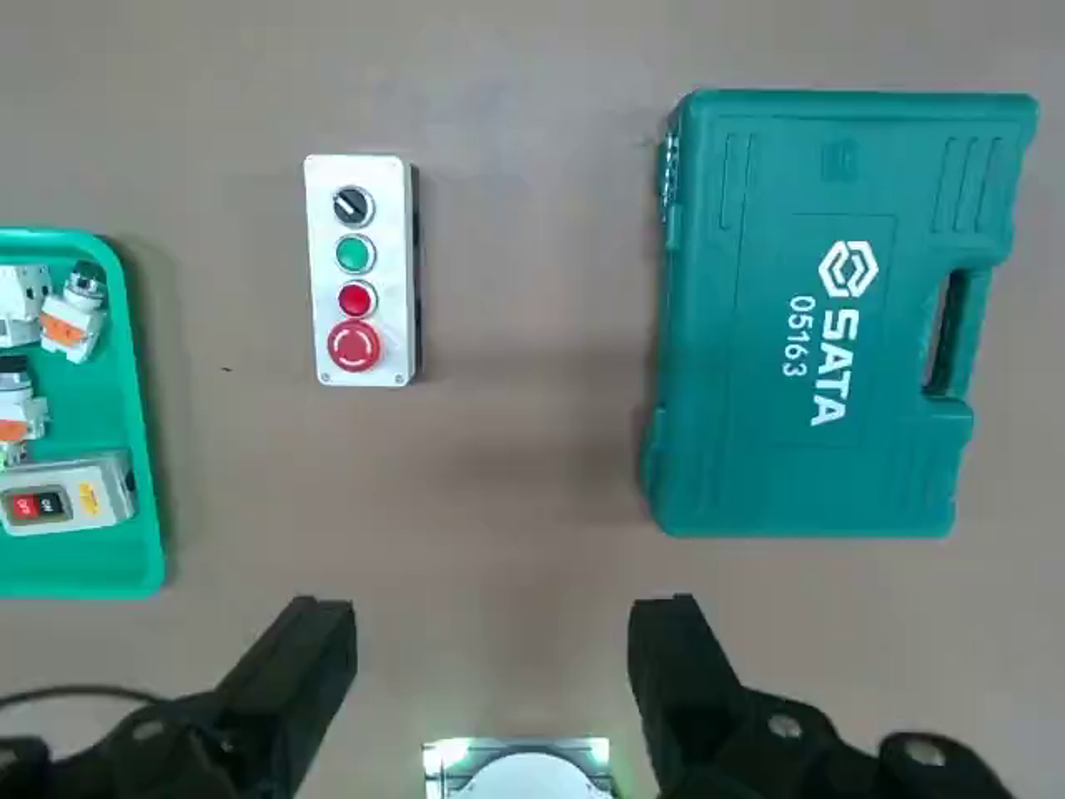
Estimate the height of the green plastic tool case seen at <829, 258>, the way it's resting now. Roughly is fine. It stands 3 inches high.
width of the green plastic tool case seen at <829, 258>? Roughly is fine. About 10 inches across.
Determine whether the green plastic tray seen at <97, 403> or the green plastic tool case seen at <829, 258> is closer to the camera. the green plastic tool case
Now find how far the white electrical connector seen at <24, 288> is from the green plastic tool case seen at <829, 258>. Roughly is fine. Somewhere around 25 inches.
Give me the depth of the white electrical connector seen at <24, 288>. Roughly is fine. 20 inches, roughly.
